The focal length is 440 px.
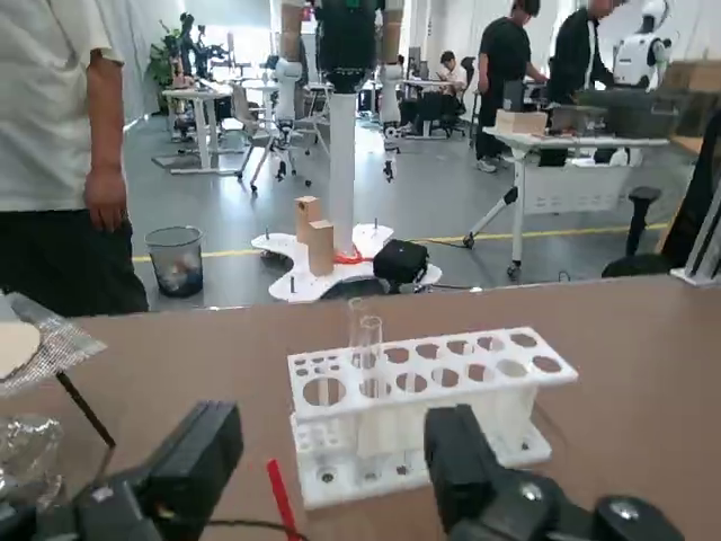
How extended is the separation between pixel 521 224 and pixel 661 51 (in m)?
2.308

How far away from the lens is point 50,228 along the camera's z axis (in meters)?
1.018

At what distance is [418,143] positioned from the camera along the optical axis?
6.144 meters

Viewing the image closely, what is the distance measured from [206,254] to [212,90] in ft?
7.283

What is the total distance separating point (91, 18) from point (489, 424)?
1.090 metres

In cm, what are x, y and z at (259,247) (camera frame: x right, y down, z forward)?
(-57.3, -15.2, 239.6)

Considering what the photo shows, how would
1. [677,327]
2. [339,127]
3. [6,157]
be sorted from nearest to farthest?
[677,327], [6,157], [339,127]

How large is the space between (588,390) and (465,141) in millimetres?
6469

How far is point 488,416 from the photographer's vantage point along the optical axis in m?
0.360

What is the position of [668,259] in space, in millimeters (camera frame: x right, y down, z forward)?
(1102, -55, 1563)

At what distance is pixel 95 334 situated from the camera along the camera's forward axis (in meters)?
0.524

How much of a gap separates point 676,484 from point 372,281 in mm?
1967

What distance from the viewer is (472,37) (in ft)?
21.557

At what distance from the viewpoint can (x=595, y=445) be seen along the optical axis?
0.398m

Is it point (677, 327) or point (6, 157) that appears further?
point (6, 157)

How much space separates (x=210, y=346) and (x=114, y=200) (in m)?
0.654

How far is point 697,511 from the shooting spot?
34.3cm

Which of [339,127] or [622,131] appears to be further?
[622,131]

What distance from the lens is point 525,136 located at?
7.282ft

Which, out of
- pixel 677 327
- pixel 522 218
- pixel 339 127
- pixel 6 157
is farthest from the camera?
pixel 522 218

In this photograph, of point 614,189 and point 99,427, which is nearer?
point 99,427

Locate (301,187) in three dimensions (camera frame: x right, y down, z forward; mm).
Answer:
(-563, -786, 3921)

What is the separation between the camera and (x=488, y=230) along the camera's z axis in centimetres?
310.6
